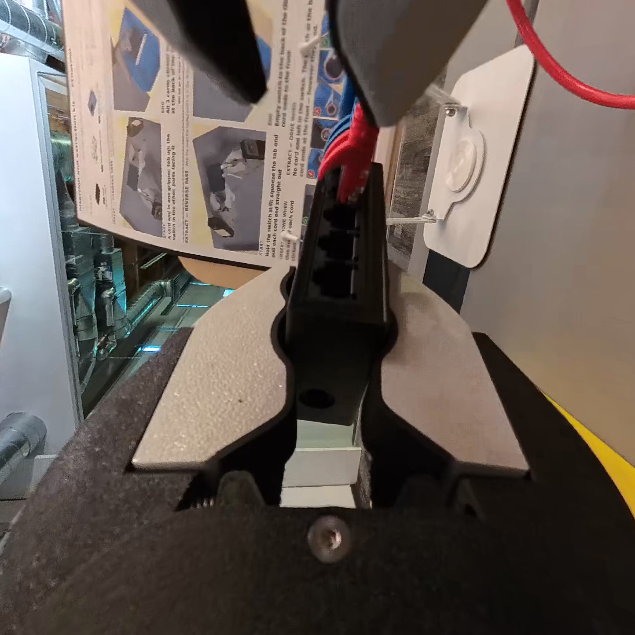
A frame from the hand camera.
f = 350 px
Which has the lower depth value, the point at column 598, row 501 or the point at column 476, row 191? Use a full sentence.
Comparing the point at column 598, row 501 with the point at column 476, row 191, the nearer to the camera is the point at column 598, row 501.
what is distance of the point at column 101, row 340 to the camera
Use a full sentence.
Looking through the camera, the point at column 101, row 340 is about 4168mm away.
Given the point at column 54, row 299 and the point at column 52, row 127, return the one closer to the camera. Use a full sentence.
Between the point at column 54, row 299 and the point at column 52, row 127, the one that comes first in depth is the point at column 54, row 299.
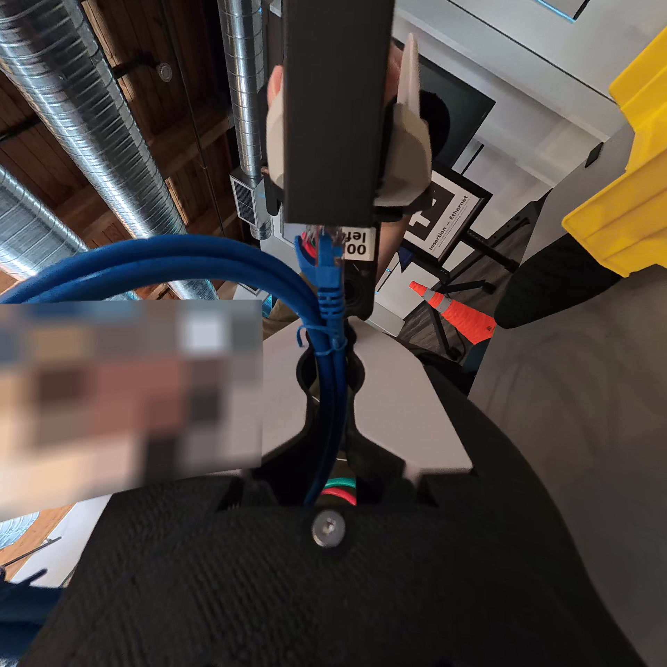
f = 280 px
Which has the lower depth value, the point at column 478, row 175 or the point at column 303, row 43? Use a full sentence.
Comparing the point at column 478, row 175 with the point at column 303, row 43, the nearer to the camera is the point at column 303, row 43.
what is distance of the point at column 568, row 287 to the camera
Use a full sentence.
Looking through the camera, the point at column 568, row 287 is about 307mm away.
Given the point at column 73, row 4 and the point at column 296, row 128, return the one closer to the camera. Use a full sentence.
Between the point at column 73, row 4 and the point at column 296, row 128, the one that comes first in depth is the point at column 296, row 128.
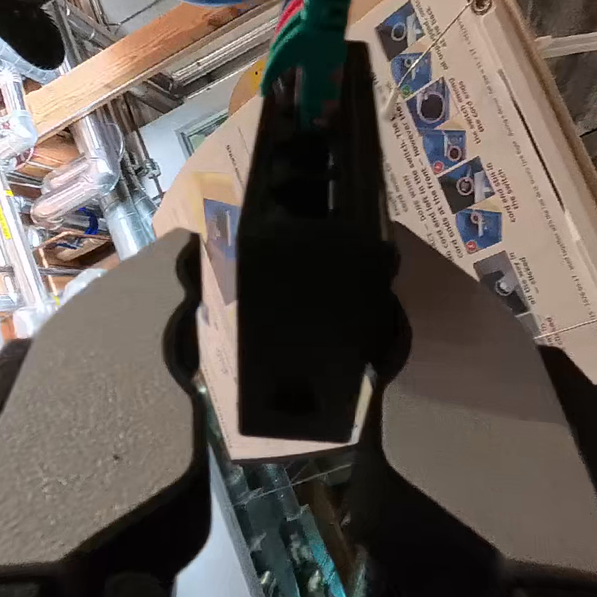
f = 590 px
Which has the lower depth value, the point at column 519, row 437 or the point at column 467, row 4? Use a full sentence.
Comparing the point at column 519, row 437 with the point at column 467, row 4, the nearer to the camera is the point at column 519, row 437.
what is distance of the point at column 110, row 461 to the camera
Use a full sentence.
Looking through the camera, the point at column 110, row 461 is about 74mm away.
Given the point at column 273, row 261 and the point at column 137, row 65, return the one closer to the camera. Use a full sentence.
Between the point at column 273, row 261 and the point at column 137, row 65, the one that comes first in depth is the point at column 273, row 261.
